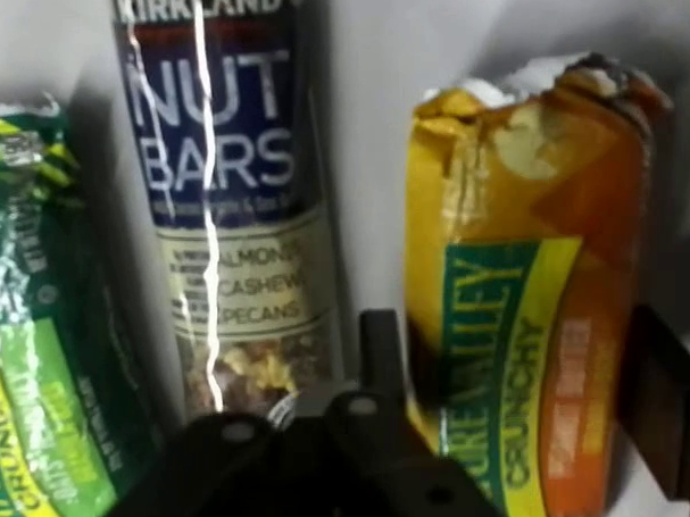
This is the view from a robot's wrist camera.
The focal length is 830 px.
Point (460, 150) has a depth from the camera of 13.4cm.
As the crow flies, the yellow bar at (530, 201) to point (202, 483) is 6.8cm.
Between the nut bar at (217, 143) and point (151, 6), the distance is 2.7cm.
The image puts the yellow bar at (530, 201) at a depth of 13.5cm.
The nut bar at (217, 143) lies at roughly 15.6cm from the camera.
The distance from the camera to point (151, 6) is 15.0cm.
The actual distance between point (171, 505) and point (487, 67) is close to 10.3cm.
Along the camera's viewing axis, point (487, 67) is 16.3cm out.
